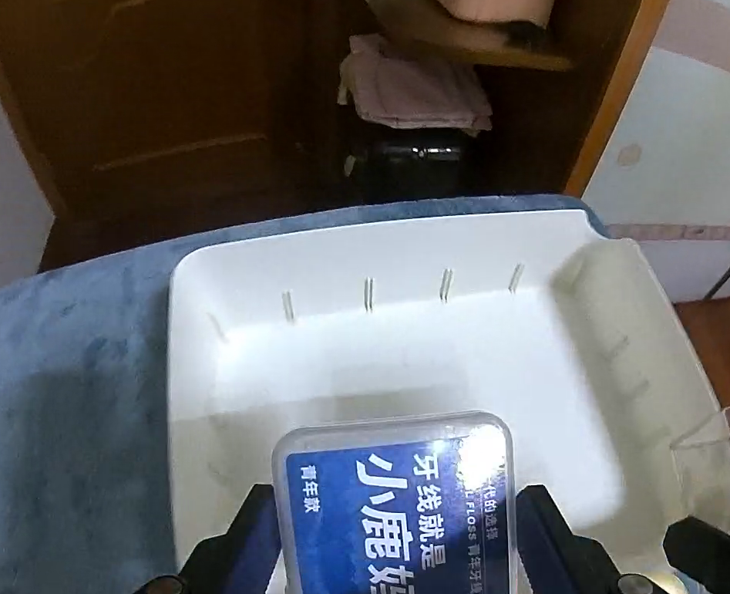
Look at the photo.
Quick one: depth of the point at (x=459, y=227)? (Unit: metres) Approx. 0.30 m.
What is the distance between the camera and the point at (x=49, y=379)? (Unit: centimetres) Approx. 31 cm.
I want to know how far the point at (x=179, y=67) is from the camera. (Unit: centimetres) Approx. 101 cm.
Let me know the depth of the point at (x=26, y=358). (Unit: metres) Approx. 0.32 m.
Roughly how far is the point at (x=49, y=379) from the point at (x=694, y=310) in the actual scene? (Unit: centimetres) Approx. 153 cm.
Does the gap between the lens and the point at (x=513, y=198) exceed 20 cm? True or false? True.
